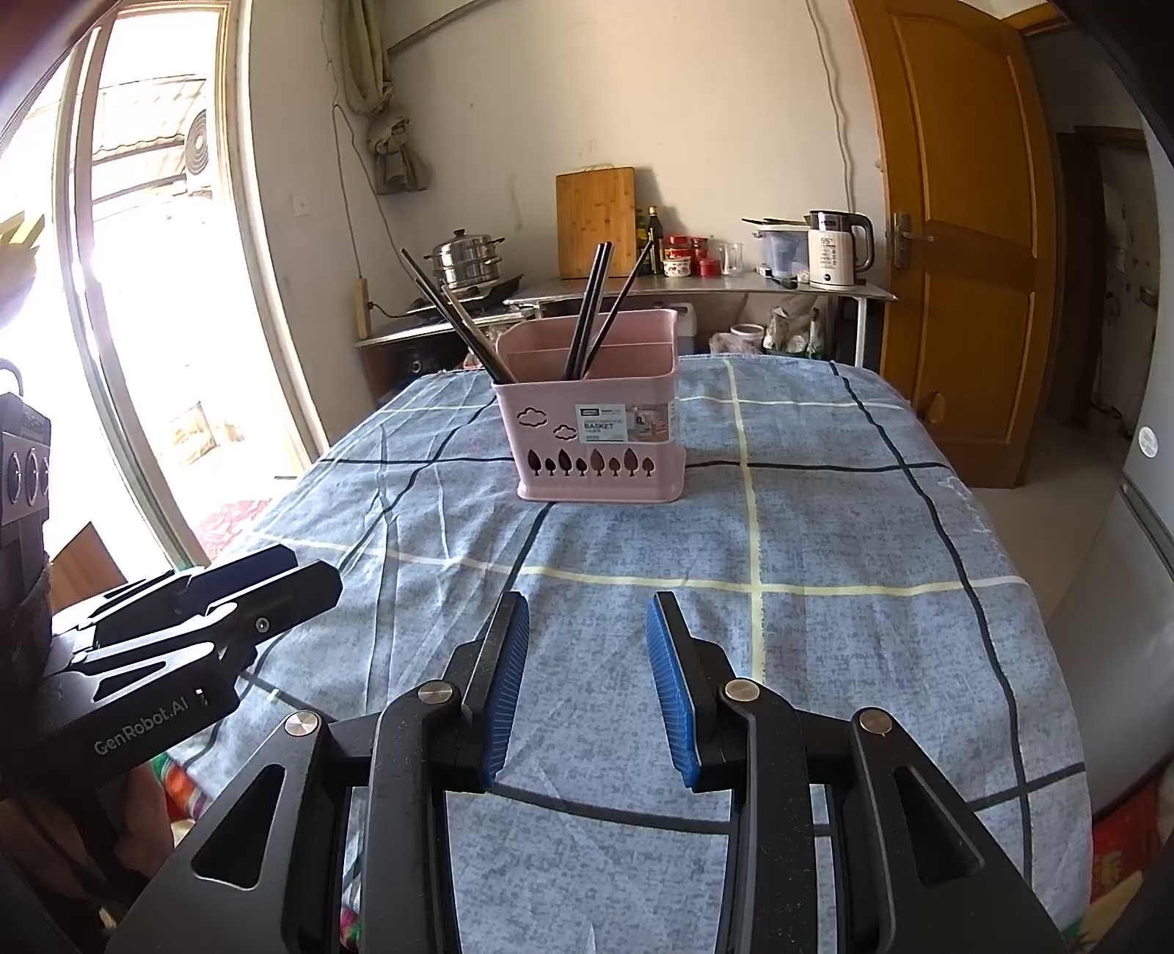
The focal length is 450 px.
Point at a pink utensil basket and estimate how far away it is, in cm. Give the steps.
Position in the image: (599, 434)
Endpoints: (502, 415), (674, 405)
Apparent span = sqrt((674 - 502)**2 + (415 - 405)**2) = 172 px
Physical span ~ 14.0 cm
Depth = focal length * physical span / apparent span = 450 * 14.0 / 172 = 36.6 cm
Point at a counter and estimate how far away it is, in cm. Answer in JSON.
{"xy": [698, 285], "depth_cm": 125.2}
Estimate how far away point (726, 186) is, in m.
1.318
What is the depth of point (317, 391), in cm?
137.4
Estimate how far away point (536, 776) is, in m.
0.193
